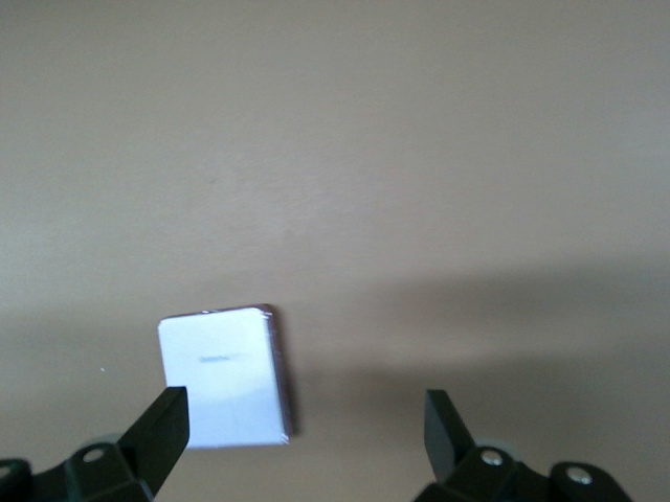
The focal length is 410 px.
depth from camera for the point at column 244, row 360
About 24.5 cm
Which of the point at column 39, row 252 and the point at column 615, row 357 is the camera farther from?
The point at column 39, row 252
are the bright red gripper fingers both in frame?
Both fingers are in frame, but they're black, not red.
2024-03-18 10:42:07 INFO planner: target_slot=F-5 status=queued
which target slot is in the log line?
F-5
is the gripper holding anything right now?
no, nothing gripped
I'd like the distance from the camera to the point at column 67, row 337.
About 28.5 cm
depth of the spot at pixel column 224, row 377
About 24.7 cm
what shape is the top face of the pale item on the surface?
rounded rectangle
